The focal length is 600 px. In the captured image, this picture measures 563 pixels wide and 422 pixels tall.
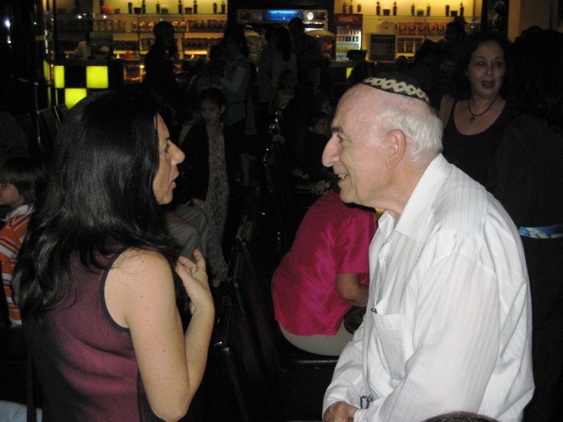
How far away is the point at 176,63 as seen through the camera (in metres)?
11.2

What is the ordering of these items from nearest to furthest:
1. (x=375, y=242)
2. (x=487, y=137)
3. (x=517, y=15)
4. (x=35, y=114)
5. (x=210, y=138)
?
1. (x=375, y=242)
2. (x=487, y=137)
3. (x=210, y=138)
4. (x=35, y=114)
5. (x=517, y=15)

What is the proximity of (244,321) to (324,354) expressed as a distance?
75cm

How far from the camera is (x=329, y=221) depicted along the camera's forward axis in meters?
2.42

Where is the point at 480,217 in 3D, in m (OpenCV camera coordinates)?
(0.42, 0.01, 1.26)

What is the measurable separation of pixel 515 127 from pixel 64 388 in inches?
75.0

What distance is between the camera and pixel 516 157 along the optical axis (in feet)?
7.79

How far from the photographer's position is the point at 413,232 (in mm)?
1364

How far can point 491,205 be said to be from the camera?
52.1 inches

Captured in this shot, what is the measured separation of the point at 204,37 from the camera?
39.9 ft

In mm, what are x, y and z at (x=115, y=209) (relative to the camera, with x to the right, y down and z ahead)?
(-382, -2, 1385)

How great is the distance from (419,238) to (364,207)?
107cm

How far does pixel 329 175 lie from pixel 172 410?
11.1 feet

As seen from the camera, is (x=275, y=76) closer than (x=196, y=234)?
No

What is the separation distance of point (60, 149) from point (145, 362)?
0.53 m

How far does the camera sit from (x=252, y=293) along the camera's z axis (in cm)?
217

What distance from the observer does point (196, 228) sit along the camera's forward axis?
353 cm

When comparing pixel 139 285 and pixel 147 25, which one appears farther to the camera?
pixel 147 25

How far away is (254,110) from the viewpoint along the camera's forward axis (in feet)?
29.0

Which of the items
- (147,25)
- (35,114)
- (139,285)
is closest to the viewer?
(139,285)

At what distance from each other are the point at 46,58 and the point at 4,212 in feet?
21.4

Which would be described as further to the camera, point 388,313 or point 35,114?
point 35,114

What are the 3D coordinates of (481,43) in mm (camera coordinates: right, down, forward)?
(1014, -853, 3049)
